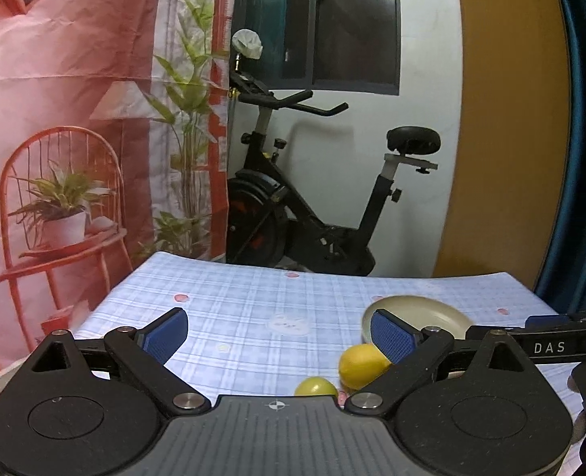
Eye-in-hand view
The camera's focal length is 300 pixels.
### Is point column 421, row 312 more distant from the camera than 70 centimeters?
Nope

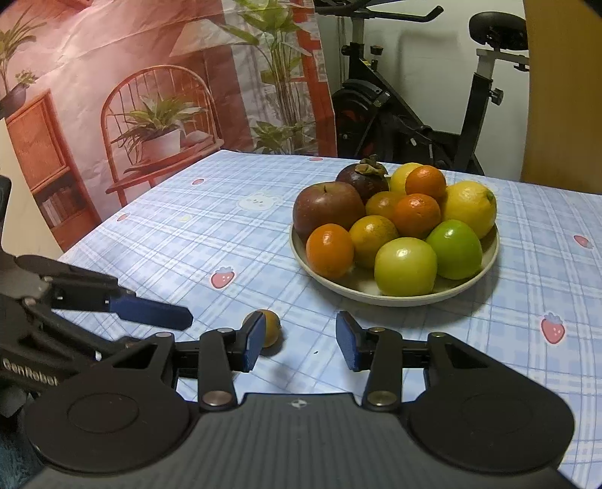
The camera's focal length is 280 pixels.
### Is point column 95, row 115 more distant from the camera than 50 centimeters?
Yep

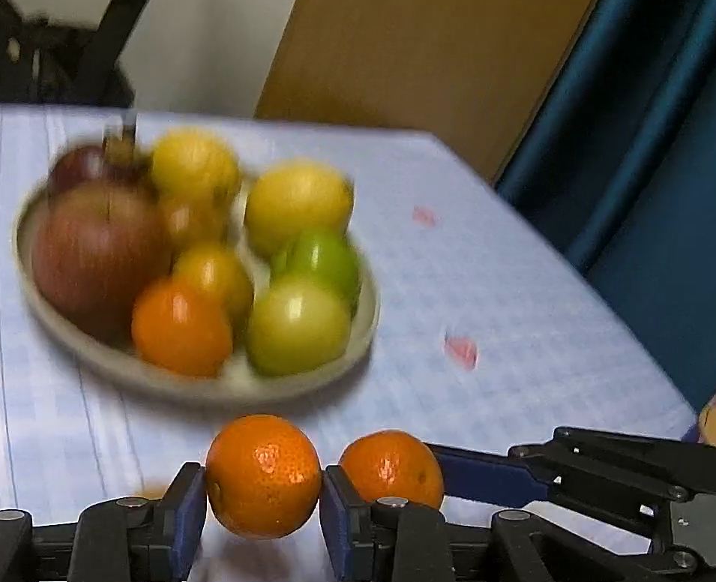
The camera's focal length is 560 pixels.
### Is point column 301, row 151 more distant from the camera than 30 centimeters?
Yep

